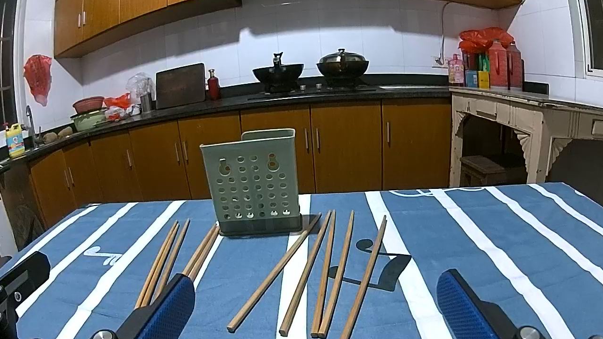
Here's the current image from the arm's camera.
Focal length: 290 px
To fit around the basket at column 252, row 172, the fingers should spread 129 mm.
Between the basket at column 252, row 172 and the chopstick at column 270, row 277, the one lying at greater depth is the basket.
